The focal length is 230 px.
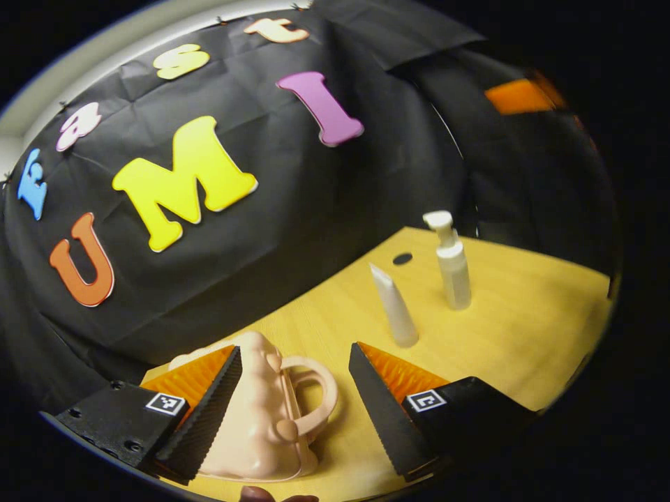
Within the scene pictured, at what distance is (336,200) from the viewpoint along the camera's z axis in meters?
0.585

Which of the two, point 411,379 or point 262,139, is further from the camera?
point 262,139

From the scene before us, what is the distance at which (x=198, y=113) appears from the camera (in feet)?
1.295

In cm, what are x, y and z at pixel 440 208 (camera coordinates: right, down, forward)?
(37.0, -16.2, 69.2)

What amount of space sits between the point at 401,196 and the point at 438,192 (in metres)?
0.144

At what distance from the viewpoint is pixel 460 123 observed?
50.0cm

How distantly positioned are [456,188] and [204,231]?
2.608 feet

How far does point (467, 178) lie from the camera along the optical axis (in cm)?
65.5

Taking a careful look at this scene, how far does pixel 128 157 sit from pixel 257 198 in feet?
1.375

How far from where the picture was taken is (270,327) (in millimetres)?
515

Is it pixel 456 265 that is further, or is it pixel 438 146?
pixel 438 146

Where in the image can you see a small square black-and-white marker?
[165,402]

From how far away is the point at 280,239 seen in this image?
1.812 ft

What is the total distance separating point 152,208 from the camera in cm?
40.7

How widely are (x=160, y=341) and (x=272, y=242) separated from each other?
512 mm

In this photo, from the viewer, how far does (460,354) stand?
0.243 metres

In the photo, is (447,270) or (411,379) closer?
(411,379)

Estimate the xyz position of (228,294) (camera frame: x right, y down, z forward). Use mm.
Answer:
(-281, 134, 531)
